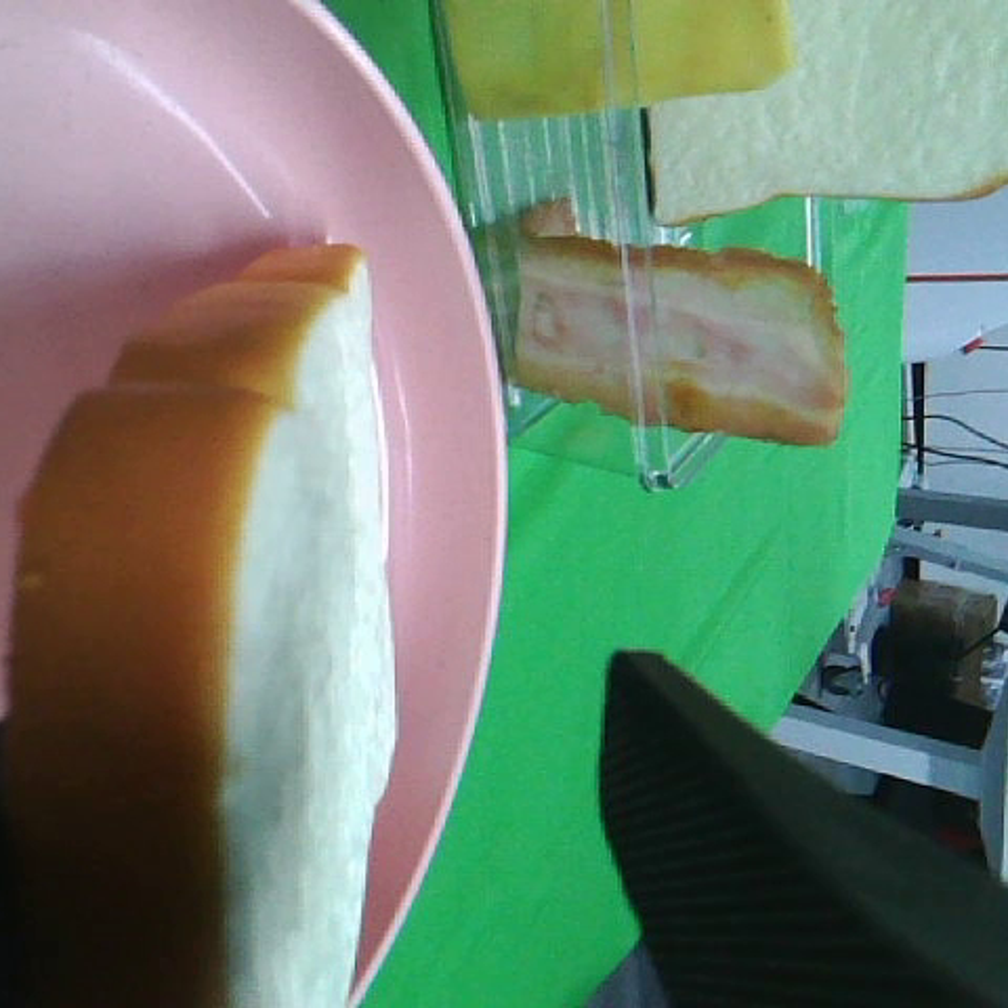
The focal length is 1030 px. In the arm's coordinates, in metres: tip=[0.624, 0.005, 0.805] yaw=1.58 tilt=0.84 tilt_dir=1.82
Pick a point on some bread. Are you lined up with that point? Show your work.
Bread: at (904, 103)
Spot straight below the gripper: (17, 592)
Error right in the image ≈ 0.235 m
Error up in the image ≈ 0.099 m
Image right, in the arm's axes = (cos(yaw), sin(yaw)) = (cos(1.58), sin(1.58)) = (-0.009, 1.000)
Image up, in the arm's axes = (-sin(yaw), cos(yaw)) = (-1.000, -0.009)
Move = error right · image right + error up · image up = 0.235 · (-0.009, 1.000) + 0.099 · (-1.000, -0.009) = (-0.101, 0.234) m
Target = tip + move = (0.624, 0.005) + (-0.101, 0.234) = (0.523, 0.239) m
Length of the move = √((-0.101)² + 0.234²) = 0.255 m
Lined up (within 0.02 m)? 0.255 ≥ 0.02, so no
